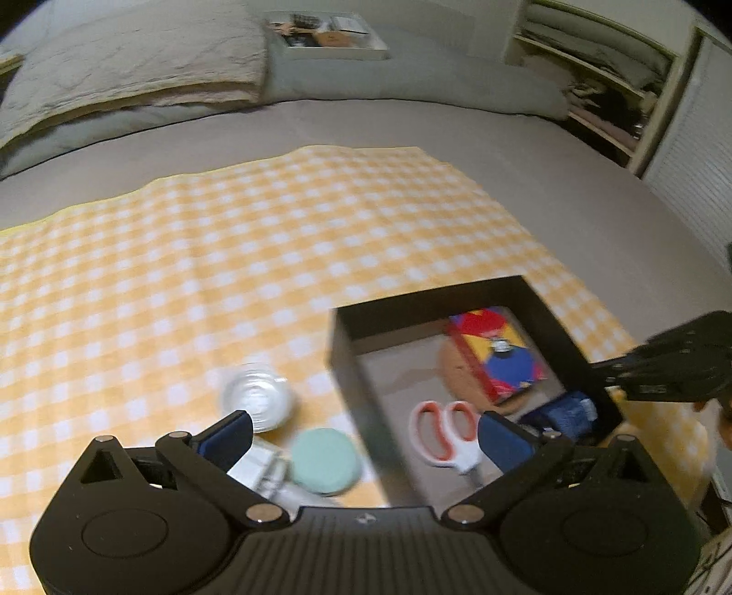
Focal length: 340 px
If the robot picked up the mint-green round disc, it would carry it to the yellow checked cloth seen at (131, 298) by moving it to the left in the frame.
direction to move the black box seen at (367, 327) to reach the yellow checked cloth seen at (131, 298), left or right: left
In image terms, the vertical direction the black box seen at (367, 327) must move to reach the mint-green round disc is down.
